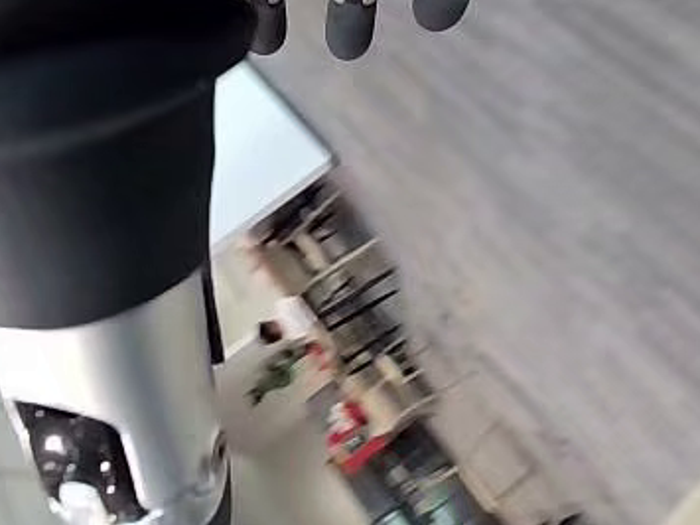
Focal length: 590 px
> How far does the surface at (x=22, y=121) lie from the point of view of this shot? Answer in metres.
0.050 metres
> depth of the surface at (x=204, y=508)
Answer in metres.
0.101 metres
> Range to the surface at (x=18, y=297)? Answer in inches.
2.5 inches
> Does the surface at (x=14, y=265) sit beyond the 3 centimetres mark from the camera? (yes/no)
Yes
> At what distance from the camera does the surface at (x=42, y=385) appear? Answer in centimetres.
7.4 centimetres
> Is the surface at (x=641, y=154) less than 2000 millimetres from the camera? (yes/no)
Yes
